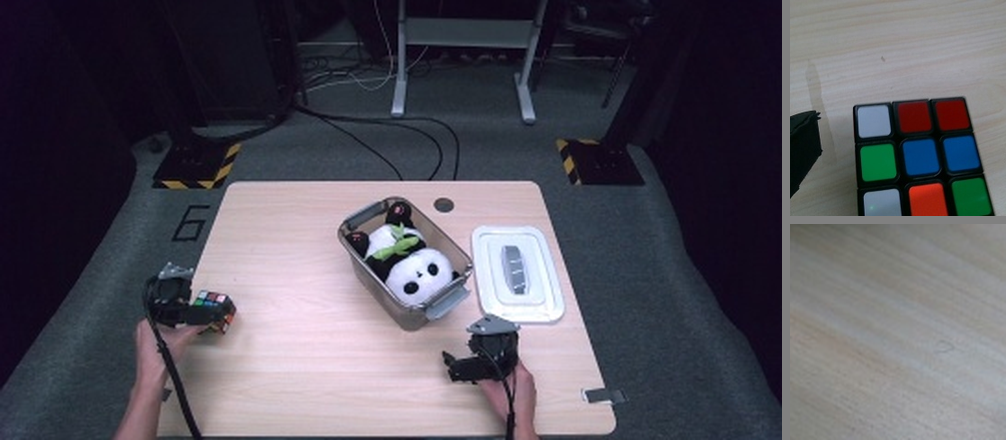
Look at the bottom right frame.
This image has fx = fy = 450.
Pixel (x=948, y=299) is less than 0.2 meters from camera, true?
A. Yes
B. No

A.

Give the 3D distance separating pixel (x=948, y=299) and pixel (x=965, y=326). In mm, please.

9 millimeters

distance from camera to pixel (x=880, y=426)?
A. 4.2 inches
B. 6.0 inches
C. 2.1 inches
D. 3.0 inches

A.

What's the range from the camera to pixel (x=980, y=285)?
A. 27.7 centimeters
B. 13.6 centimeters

B.

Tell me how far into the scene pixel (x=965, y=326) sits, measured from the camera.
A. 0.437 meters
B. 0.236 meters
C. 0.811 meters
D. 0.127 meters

D.

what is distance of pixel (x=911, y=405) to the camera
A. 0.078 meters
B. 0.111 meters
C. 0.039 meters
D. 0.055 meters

B.

